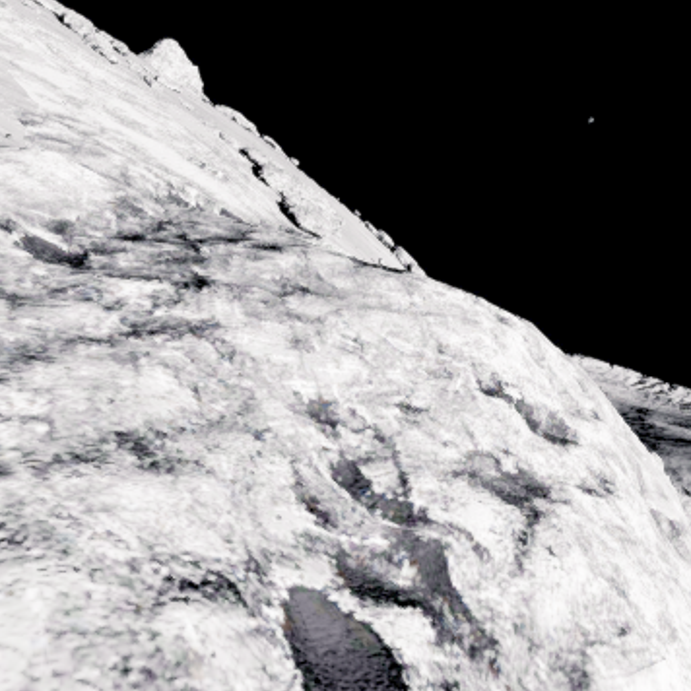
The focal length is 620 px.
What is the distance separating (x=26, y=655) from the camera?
2.54 meters

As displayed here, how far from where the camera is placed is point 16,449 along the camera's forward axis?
349 centimetres

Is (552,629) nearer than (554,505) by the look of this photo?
Yes

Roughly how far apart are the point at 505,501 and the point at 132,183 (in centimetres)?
660

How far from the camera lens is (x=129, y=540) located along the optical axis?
326cm

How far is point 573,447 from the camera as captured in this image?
632cm

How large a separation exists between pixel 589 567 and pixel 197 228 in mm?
5574

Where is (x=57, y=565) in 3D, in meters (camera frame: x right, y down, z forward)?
(-1.15, 0.89, 2.93)

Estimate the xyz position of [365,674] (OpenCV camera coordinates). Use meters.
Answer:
(0.14, 1.64, 3.35)

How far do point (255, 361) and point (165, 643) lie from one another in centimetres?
254

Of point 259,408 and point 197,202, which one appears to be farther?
point 197,202

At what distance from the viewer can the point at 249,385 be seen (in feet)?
16.2

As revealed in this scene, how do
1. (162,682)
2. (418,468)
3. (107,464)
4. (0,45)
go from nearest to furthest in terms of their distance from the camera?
1. (162,682)
2. (107,464)
3. (418,468)
4. (0,45)

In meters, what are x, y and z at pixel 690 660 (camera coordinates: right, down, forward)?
(2.72, 2.47, 4.75)

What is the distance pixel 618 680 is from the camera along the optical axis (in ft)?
13.8

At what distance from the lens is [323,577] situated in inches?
153

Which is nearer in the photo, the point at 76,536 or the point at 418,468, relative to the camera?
the point at 76,536

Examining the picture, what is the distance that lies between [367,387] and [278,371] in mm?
818

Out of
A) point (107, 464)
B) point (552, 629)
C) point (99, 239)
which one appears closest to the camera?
point (107, 464)

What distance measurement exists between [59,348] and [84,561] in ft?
6.07

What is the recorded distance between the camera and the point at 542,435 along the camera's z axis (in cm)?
623

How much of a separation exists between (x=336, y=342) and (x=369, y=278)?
141cm

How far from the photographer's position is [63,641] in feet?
8.66
